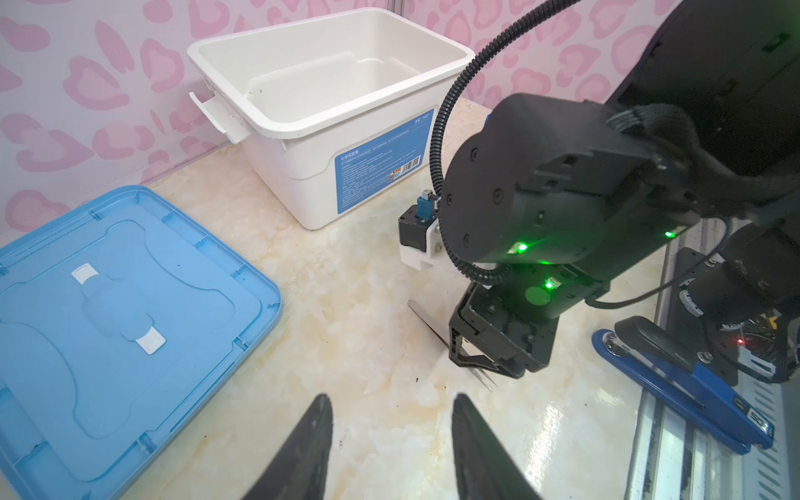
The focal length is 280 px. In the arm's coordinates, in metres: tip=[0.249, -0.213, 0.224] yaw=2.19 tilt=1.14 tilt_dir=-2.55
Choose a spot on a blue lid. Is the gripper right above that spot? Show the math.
Blue lid: at (137, 309)
Spot straight below the gripper: (372, 461)
Offset right in the image ~ -0.276 m
Offset up in the image ~ 0.135 m
Image right, in the arm's axes = (cos(yaw), sin(yaw)) = (cos(2.19), sin(2.19)) = (-0.580, 0.814)
Image up, in the arm's axes = (-sin(yaw), cos(yaw)) = (-0.814, -0.580)
Move = offset right * image right + offset up * image up = -0.276 * (-0.580, 0.814) + 0.135 * (-0.814, -0.580) = (0.050, -0.303) m
Goal = tip + move = (0.249, -0.213) + (0.050, -0.303) = (0.299, -0.516) m
Distance to move = sqrt(0.050**2 + (-0.303)**2) = 0.307 m
Lined up (within 0.02 m)? 0.307 >= 0.02, so no
